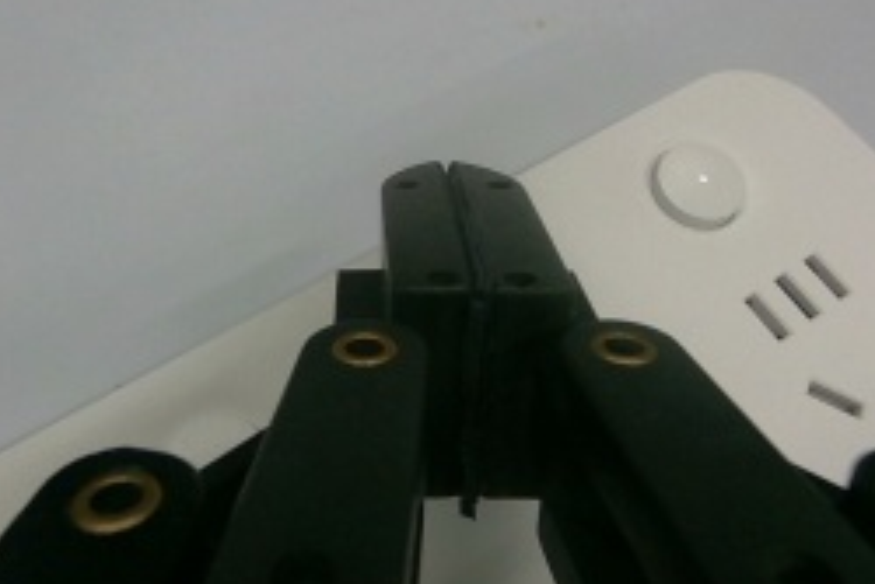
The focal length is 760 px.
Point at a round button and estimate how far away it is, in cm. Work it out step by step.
Location: (698, 187)
Edge pixels: (652, 187), (743, 187)
Apparent span = 743 - 652 = 91 px
Physical span ≈ 1.6 cm
Distance = focal length × physical span / apparent span = 760 × 1.6 / 91 = 13.4 cm
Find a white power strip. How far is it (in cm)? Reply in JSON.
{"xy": [743, 236], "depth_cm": 12.2}
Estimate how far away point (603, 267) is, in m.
0.118
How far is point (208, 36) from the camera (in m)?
0.177
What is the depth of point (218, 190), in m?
0.159
